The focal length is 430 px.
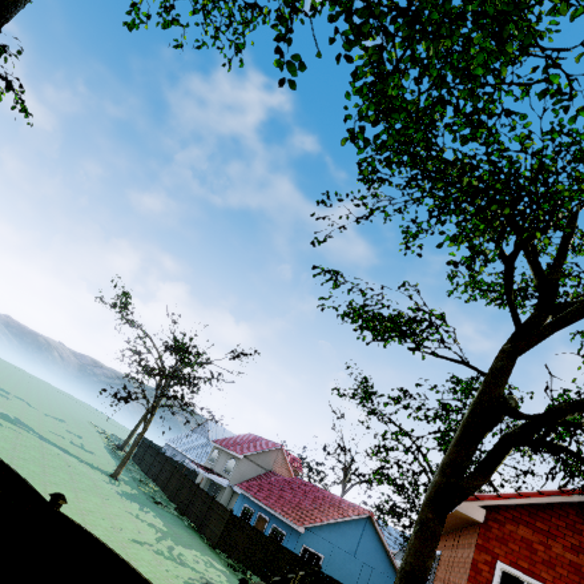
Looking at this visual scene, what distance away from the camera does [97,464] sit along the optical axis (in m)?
34.8

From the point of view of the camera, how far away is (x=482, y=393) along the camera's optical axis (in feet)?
34.4

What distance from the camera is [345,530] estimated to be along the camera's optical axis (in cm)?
3304

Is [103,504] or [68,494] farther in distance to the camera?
[103,504]

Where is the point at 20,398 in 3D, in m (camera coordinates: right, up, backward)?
(-31.76, -12.27, -47.54)

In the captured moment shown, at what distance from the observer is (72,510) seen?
18.5m

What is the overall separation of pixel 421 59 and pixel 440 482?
8873 mm

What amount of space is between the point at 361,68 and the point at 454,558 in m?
14.2

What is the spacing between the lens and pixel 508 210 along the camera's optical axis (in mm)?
10123

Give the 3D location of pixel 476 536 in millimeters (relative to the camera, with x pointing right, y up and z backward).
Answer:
(4566, -6132, -11874)

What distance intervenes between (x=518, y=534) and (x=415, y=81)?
1120 centimetres

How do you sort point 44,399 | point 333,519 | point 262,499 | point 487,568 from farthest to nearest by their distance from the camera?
1. point 44,399
2. point 262,499
3. point 333,519
4. point 487,568

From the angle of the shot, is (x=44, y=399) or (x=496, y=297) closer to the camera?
(x=496, y=297)

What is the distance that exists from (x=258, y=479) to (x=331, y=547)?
16902 mm

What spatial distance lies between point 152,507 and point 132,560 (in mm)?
14646

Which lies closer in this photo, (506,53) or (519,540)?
(506,53)

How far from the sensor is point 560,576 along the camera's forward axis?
1124 cm

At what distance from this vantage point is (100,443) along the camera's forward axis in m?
49.8

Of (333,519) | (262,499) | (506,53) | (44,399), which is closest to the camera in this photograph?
(506,53)

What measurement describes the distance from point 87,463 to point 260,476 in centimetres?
2128

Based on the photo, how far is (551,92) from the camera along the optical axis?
8.17 meters

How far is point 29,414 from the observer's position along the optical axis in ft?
131

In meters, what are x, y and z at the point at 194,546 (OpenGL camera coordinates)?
(-6.05, -15.15, -26.40)
